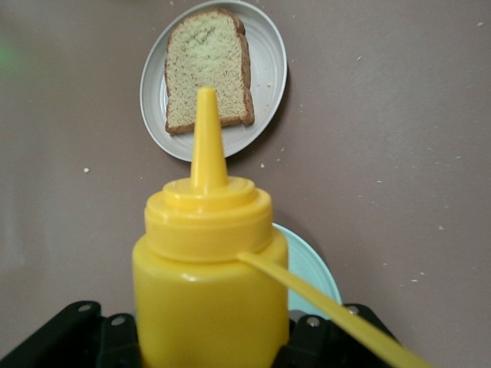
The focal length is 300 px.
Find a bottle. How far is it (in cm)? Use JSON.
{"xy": [203, 268], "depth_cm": 8.0}
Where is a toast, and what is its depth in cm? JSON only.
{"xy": [205, 69], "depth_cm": 36.2}
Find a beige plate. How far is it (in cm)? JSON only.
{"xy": [268, 69], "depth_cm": 34.8}
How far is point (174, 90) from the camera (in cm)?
37.7
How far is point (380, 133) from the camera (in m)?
0.30
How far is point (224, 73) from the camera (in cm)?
35.2
